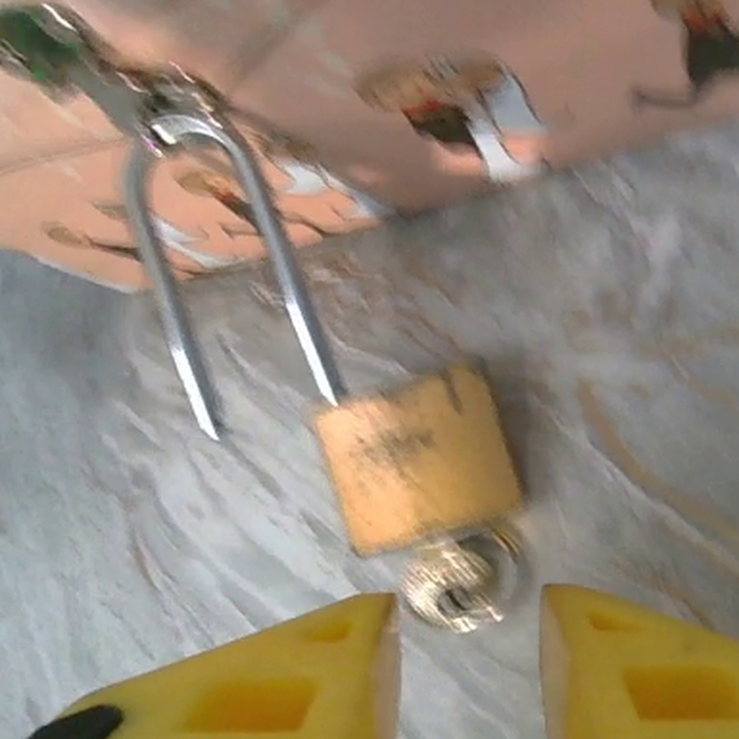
If you reflected this image in a mirror held along its bottom edge, would the reflection show the metal hasp at (135,85) to the right or left of the padlock at (419,459)?
(1) left
(2) right
1

Of the gripper's left or right sides in the wrist camera view, which one has the metal hasp at (135,85)?
(1) right
(2) left
2

If the robot collected items in top-down order as shown in the photo, which of the padlock at (419,459) or the small silver key at (461,576) would be collected later?
(1) the padlock
(2) the small silver key
2

